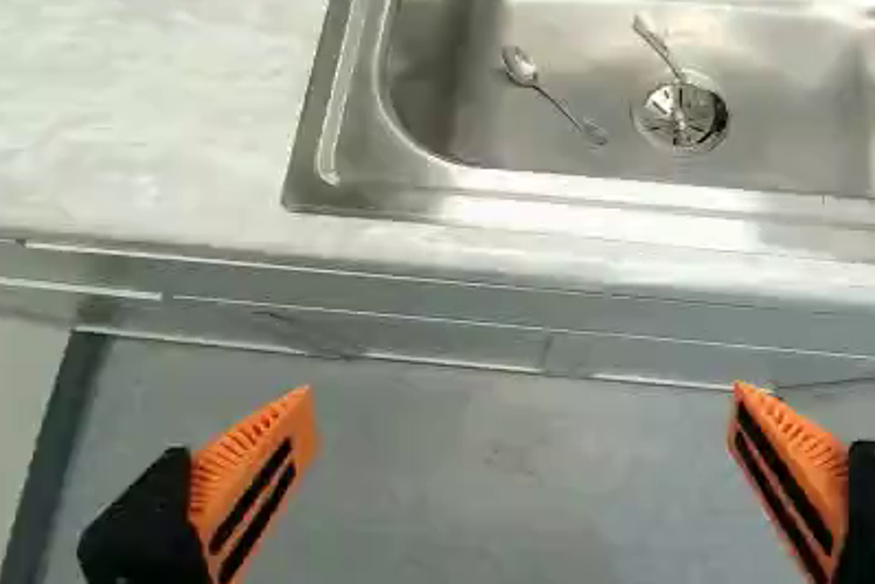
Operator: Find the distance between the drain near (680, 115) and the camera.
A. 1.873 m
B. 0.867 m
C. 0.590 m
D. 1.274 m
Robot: C
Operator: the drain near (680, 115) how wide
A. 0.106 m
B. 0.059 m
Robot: A
